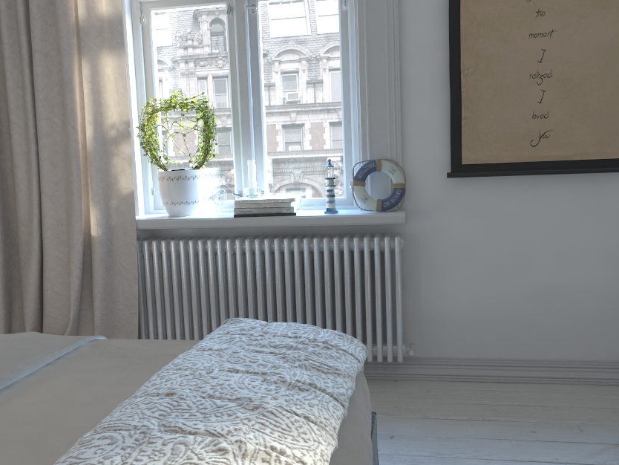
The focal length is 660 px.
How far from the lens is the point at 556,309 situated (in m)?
2.85

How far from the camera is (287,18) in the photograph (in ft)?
9.81

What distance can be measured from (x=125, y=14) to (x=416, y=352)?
203 cm

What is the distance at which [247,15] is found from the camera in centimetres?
297

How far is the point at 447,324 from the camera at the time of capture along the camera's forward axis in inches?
115

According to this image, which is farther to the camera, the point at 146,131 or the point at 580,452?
the point at 146,131

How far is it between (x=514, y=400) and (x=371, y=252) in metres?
0.85

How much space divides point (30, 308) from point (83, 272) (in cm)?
28

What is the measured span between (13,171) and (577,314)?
99.6 inches

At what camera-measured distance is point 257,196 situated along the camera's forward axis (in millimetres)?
2913

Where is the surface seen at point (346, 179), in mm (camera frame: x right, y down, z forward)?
(168, -243, 3017)

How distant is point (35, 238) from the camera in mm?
2873

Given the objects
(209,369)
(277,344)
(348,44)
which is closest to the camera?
(209,369)

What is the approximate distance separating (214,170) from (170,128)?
296mm

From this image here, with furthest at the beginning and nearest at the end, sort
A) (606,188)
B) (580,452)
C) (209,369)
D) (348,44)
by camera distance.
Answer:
1. (348,44)
2. (606,188)
3. (580,452)
4. (209,369)

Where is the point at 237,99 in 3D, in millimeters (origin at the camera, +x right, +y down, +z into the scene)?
(-337, -617, 3051)

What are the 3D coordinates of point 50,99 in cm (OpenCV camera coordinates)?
(-113, -58, 283)

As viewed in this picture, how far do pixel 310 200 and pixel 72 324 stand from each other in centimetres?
120

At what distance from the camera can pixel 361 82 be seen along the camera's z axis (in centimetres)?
284

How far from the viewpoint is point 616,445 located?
7.38 feet

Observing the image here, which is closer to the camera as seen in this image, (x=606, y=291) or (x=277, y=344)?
(x=277, y=344)

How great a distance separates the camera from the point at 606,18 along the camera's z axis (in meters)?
2.63

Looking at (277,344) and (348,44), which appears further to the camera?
(348,44)
